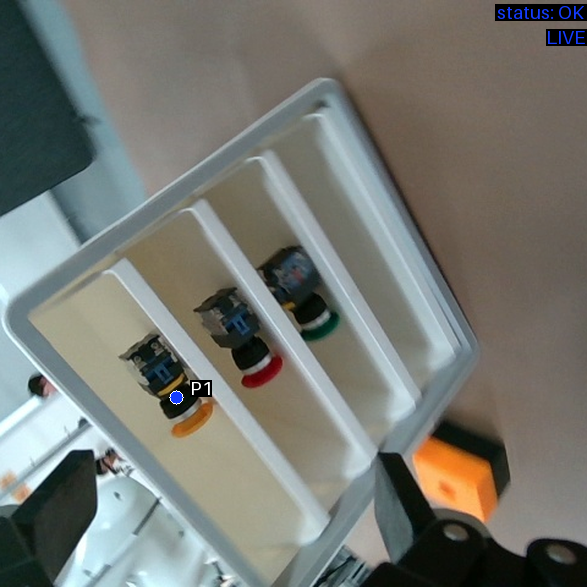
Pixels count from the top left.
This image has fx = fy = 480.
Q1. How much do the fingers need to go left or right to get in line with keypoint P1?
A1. Left by 2.2 inches.

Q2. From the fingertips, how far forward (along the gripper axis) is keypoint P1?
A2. 7.5 inches.

